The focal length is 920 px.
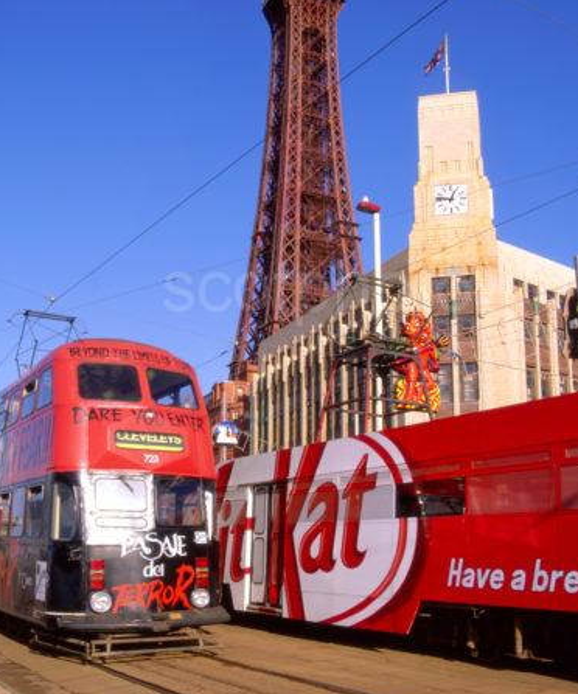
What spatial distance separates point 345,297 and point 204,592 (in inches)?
1465

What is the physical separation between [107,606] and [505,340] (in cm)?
3348

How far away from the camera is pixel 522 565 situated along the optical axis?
11.8 metres

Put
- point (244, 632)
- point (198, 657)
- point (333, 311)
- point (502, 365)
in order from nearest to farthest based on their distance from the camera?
1. point (198, 657)
2. point (244, 632)
3. point (502, 365)
4. point (333, 311)

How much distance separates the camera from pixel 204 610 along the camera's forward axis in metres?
13.8

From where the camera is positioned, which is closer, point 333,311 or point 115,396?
point 115,396

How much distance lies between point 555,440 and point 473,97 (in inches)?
1553

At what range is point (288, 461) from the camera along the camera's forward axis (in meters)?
17.5

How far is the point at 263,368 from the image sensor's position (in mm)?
62966

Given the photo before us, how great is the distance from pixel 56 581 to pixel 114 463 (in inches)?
70.2

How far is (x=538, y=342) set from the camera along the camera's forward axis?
148ft

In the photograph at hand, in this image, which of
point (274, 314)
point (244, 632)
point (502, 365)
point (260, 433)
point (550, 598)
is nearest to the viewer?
point (550, 598)

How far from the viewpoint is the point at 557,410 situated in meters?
11.6

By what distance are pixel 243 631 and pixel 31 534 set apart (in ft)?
18.2

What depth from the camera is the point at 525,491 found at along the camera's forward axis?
470 inches

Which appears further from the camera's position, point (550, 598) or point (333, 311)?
point (333, 311)

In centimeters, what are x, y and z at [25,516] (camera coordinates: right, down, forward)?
(-418, 268, 1503)

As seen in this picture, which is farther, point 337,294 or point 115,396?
point 337,294

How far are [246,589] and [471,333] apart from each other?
28.0 m

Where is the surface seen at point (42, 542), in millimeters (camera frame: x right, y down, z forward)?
(-3595, 2852, 13834)

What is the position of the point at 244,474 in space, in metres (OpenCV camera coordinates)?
(-0.90, 2.60, 19.16)

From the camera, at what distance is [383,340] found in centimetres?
2545

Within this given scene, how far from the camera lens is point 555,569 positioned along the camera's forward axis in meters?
11.4
